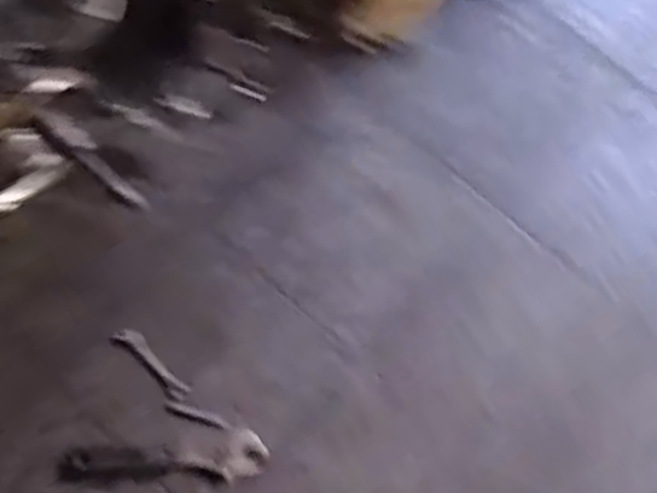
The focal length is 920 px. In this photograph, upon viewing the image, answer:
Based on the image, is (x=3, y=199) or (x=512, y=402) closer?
(x=3, y=199)

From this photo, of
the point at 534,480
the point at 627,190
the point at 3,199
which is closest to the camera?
the point at 3,199

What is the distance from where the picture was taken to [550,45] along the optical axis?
1.410 metres

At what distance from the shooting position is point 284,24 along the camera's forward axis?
950 mm

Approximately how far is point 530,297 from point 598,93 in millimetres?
359

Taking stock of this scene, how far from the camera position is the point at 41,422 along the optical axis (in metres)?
1.246

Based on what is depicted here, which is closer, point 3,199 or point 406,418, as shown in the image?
point 3,199

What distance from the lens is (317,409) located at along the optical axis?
125.3cm

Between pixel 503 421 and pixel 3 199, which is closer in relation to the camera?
pixel 3 199

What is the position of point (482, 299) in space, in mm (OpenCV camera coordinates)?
(218, 74, 1285)

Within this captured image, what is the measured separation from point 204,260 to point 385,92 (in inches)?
14.03

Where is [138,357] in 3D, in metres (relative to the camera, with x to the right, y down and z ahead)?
(-0.259, 0.152, 1.276)

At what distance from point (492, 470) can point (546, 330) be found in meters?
0.209

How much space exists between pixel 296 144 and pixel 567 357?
1.603 ft

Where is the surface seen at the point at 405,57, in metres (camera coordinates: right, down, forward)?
(0.113, -0.277, 1.352)

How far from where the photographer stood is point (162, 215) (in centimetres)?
131.8

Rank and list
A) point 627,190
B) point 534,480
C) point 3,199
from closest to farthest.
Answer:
point 3,199 < point 534,480 < point 627,190

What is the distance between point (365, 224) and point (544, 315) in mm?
285

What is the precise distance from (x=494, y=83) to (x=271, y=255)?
42.5cm

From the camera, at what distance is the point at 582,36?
1.429 metres

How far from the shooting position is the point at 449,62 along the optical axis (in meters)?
1.369

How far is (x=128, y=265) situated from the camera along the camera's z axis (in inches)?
51.64

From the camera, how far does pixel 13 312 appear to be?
129.0cm
